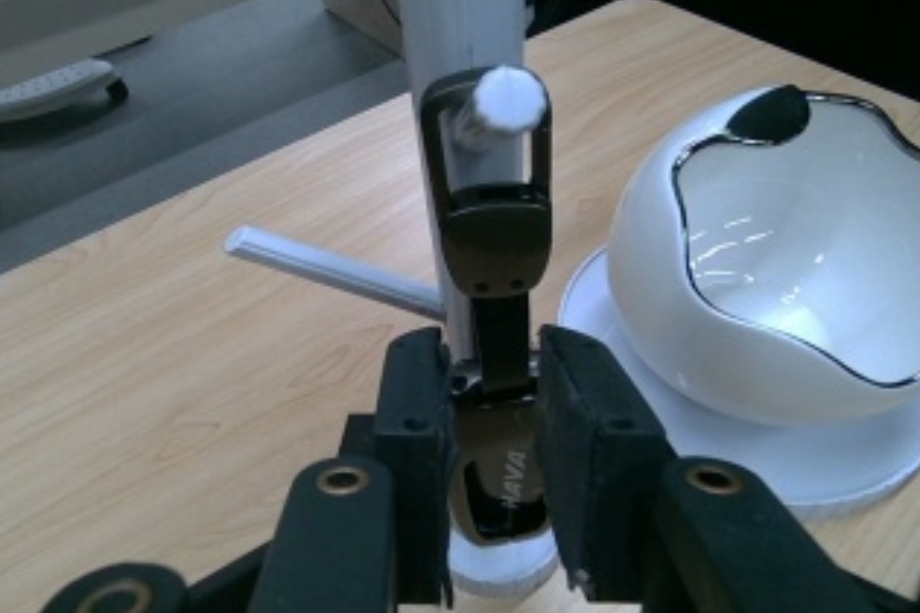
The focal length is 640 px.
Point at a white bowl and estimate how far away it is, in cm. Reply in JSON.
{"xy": [798, 252], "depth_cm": 28.7}
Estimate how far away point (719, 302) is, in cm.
29.4
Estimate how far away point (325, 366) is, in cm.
32.0
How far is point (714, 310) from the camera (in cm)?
20.7
